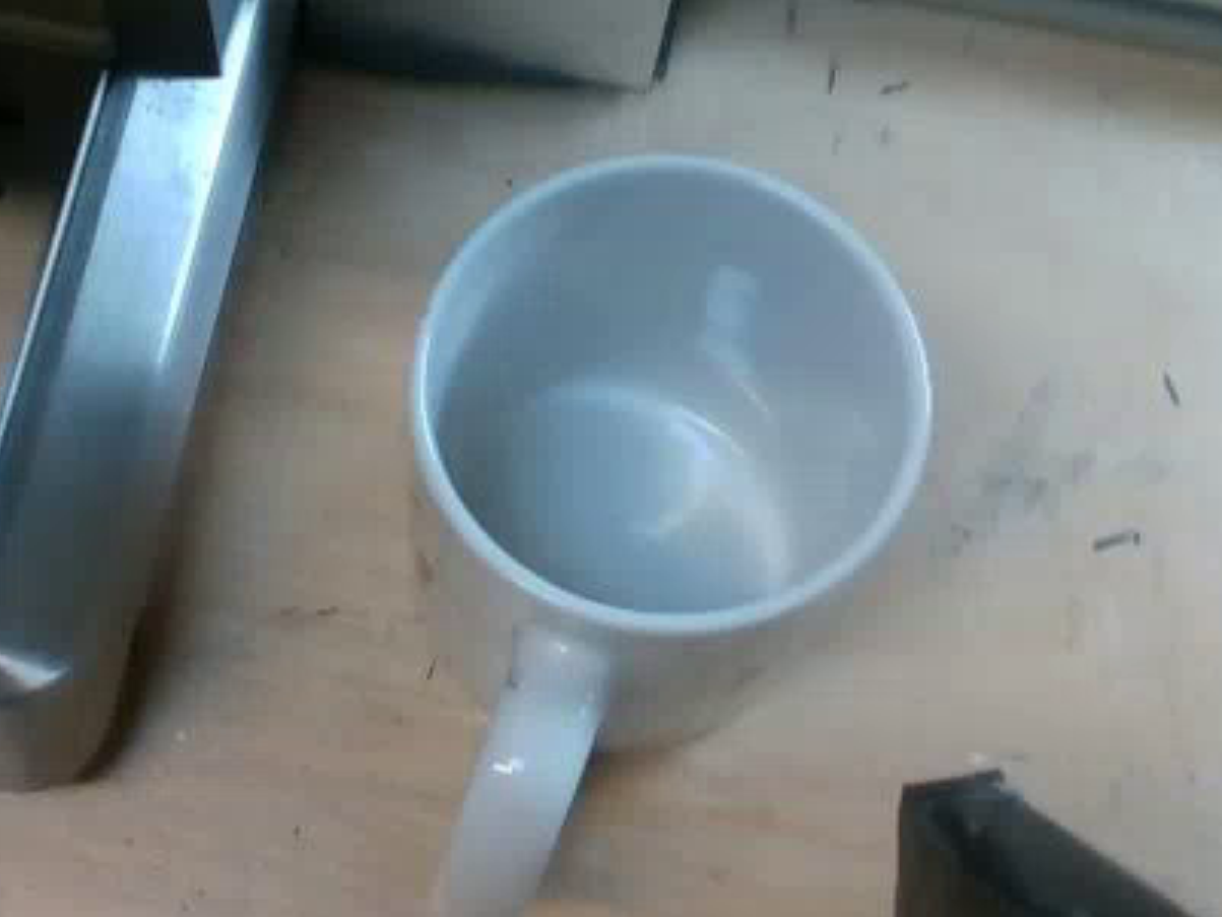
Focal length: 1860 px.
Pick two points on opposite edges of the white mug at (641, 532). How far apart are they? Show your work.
True size ~ 7.6 cm
Opposite edges: (423, 551), (905, 510)
Size in the image = sqrt((905 - 423)**2 + (551 - 510)**2) = 484 px
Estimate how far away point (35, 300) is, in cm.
33.3
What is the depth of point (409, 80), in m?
0.414
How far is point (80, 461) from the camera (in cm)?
32.7
